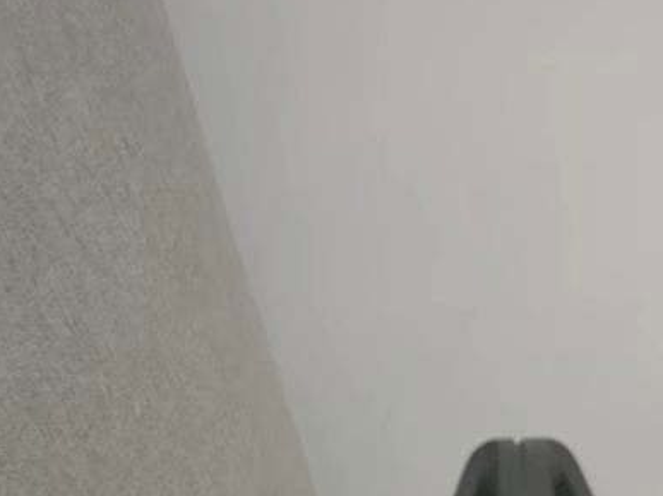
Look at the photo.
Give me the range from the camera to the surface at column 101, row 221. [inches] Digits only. 12
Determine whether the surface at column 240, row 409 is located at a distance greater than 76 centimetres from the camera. No.
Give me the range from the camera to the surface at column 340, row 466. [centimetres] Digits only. 76
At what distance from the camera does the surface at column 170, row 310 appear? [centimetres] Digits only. 36
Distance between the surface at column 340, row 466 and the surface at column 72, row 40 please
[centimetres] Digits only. 52
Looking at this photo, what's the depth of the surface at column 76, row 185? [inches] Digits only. 12
